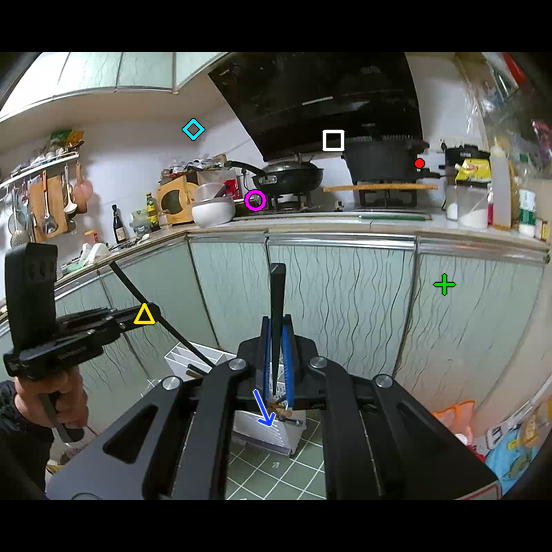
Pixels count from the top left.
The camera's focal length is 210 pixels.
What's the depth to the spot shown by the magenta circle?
40.5 inches
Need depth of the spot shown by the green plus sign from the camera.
15.4 inches
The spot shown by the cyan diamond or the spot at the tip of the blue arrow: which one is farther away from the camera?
the spot shown by the cyan diamond
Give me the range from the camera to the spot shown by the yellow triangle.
6.4 inches
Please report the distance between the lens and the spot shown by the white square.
34.7 inches
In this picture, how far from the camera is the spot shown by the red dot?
28.5 inches
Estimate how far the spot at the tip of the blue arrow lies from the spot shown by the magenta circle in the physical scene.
38.7 inches
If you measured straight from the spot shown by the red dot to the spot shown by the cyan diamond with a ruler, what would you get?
65.1 inches
